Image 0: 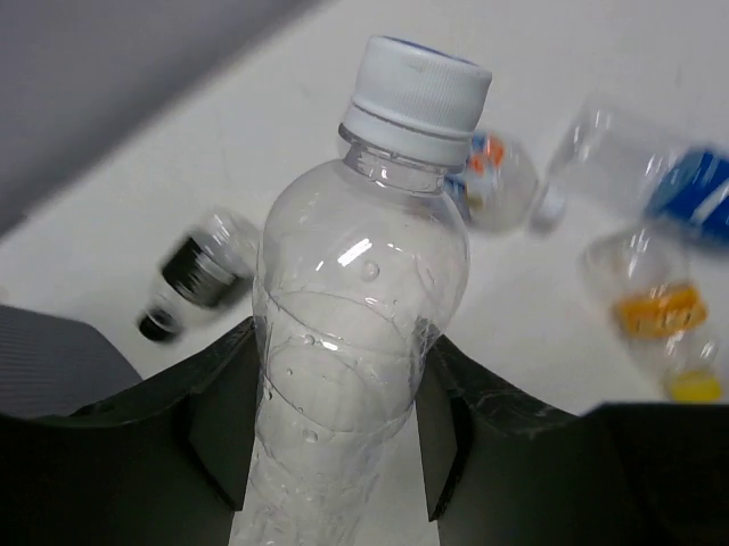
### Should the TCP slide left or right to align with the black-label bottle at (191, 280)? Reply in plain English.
Left!

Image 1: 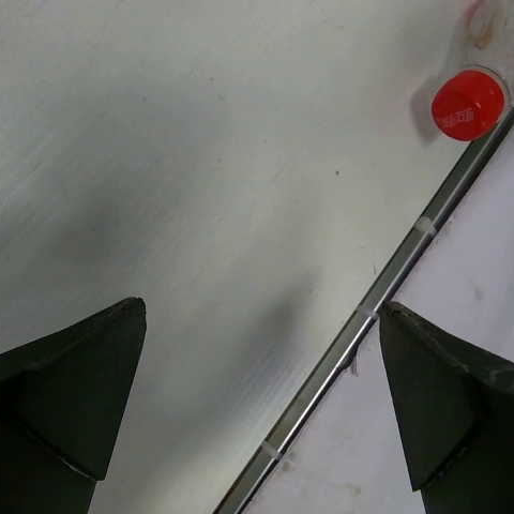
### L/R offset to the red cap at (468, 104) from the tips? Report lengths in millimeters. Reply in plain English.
It comes to 94 millimeters right.

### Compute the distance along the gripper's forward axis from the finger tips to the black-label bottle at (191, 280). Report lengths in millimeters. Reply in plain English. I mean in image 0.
146 millimeters more.

